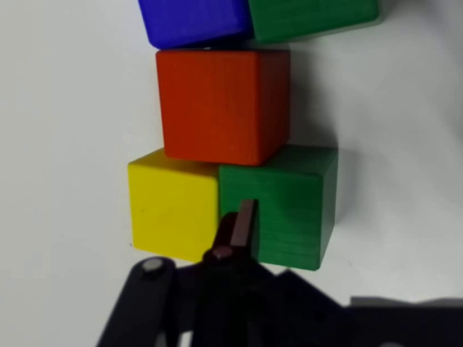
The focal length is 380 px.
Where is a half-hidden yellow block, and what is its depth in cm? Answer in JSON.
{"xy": [172, 183], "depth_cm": 19.0}
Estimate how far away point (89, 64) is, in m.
0.24
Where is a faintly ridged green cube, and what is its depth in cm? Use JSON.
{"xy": [291, 184], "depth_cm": 17.3}
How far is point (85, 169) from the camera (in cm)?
26.9
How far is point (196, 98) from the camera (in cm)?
17.2
